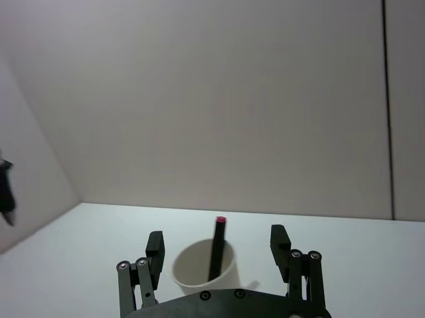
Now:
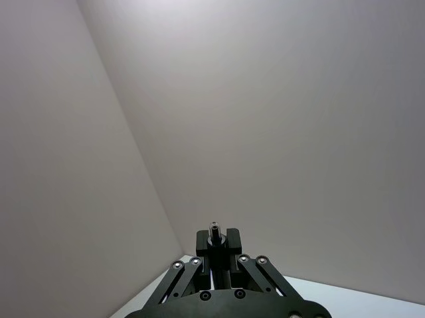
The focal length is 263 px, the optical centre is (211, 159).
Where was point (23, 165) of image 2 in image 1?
out of view
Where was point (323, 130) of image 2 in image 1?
[180, 37]
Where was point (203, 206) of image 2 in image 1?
[74, 135]
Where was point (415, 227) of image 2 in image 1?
[254, 136]
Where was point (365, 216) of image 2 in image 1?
[218, 129]
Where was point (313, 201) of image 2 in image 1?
[175, 118]
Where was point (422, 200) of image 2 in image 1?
[259, 109]
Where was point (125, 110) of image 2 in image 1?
out of view
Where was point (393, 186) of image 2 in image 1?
[238, 96]
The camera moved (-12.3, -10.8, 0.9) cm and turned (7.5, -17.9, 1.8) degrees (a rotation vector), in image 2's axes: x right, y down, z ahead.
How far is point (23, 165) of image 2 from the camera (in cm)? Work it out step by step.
Match in image 1: out of view, so can't triangulate
Depth by eye ≈ 70.3 cm
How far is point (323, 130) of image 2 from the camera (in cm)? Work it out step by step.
Match in image 1: (180, 37)
Lens distortion: small
Without the rotation = (180, 37) rotated by (-7.5, 17.9, -1.8) degrees = (259, 76)
Shift in x = 259 - 323 = -64 px
Pixels from centre = 259 - 211 = 48 px
Depth = (focal length × move right - pixels from centre × move ahead) / shift = (263 × (-12.3) - 48 × 0.9) / (-64) = (-3234.9 - 43.2) / (-64) = -3278.1 / (-64) = 51.2 cm
